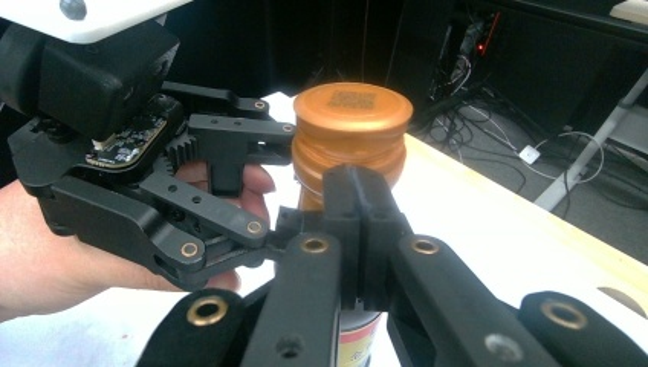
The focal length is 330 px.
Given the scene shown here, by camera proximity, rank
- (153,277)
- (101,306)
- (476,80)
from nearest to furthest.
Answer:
(153,277) → (101,306) → (476,80)

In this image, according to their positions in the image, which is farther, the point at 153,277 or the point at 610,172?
the point at 610,172

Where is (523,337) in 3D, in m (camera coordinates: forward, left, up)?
(0.047, -0.029, -0.022)

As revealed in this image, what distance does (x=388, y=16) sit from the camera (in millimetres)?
1336

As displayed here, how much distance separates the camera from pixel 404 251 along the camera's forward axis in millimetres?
68

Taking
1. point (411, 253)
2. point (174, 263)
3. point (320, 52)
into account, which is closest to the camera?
point (411, 253)

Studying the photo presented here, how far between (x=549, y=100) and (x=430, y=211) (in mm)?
1572

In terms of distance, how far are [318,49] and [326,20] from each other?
0.527 ft

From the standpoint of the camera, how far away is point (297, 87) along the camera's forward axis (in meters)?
1.611

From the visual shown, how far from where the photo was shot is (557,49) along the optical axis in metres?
1.487

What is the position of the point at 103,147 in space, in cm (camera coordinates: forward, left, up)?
(11.2, 7.5, 1.2)

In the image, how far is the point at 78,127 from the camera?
0.336ft

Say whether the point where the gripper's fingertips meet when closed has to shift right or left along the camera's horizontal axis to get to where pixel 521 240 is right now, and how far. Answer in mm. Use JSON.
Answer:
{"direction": "right", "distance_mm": 225}

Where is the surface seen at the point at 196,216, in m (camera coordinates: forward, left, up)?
(0.113, 0.043, -0.011)

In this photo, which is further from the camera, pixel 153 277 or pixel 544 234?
pixel 544 234

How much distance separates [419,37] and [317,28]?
452 millimetres

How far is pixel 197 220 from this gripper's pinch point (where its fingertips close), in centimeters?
5.3

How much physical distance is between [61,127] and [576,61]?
183.3 cm

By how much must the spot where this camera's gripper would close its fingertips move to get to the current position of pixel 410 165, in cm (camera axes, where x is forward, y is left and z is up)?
(37.5, -11.9, 3.2)

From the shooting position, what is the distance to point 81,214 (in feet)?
0.347

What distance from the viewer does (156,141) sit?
0.124 meters

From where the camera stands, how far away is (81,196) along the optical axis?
10.1 cm

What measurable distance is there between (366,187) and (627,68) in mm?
1693

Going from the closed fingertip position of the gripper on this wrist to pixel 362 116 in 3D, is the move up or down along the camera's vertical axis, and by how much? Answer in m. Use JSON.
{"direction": "up", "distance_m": 0.026}

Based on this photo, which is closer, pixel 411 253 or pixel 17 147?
pixel 411 253

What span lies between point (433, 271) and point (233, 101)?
12.4cm

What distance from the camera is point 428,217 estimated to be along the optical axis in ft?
1.299
